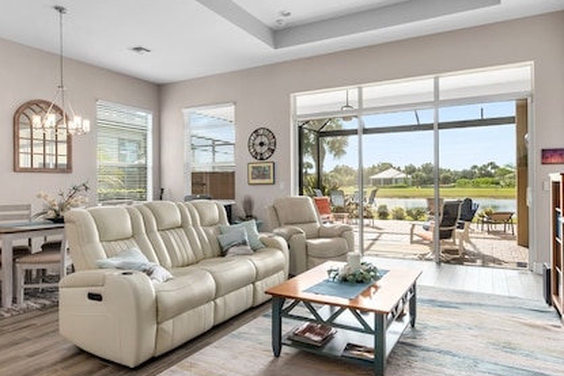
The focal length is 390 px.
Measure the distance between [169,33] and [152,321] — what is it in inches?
150

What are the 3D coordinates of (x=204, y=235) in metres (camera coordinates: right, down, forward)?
(-0.77, 0.47, 3.93)

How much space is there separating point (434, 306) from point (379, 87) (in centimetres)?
326

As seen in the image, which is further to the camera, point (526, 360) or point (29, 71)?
point (29, 71)

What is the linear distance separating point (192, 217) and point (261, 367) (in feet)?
6.02

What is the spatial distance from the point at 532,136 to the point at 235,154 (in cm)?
434

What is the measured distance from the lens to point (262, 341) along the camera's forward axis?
288 cm

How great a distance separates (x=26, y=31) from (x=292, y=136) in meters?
3.83

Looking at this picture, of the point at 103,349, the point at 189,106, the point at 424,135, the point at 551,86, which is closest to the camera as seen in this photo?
the point at 103,349

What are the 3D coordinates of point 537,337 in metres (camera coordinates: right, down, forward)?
(1.90, 1.11, 2.93)

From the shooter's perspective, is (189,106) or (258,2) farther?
(189,106)

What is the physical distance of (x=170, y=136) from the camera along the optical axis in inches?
293

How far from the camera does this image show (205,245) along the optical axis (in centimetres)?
387

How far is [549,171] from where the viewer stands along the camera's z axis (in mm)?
4593

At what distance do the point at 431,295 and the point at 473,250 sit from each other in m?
1.67

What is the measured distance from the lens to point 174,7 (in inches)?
168

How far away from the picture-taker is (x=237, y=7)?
480 centimetres

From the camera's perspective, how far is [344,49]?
569 centimetres

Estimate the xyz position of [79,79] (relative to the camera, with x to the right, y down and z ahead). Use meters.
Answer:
(-3.16, -1.70, 6.09)

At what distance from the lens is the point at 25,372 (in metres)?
2.46

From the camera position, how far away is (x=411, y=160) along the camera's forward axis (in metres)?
5.49

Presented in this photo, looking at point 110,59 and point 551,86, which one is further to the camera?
point 110,59

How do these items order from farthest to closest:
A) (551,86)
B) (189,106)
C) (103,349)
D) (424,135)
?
1. (189,106)
2. (424,135)
3. (551,86)
4. (103,349)
